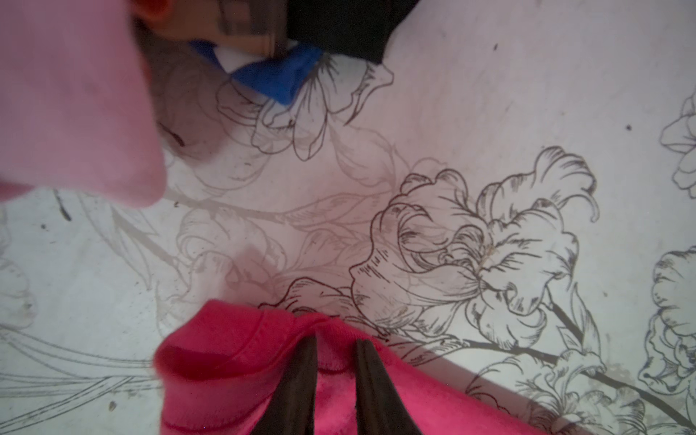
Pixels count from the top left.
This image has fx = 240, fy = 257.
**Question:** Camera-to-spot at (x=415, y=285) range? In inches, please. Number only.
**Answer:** 3.8

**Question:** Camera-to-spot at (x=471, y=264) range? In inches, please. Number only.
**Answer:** 3.9

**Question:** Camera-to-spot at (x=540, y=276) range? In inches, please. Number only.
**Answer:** 4.0

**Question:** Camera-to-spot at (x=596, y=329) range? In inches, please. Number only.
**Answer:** 4.3

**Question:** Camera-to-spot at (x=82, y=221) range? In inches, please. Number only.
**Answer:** 3.3

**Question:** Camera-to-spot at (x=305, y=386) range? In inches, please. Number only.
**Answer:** 2.9

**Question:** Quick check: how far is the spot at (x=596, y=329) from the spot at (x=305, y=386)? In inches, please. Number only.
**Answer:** 5.2

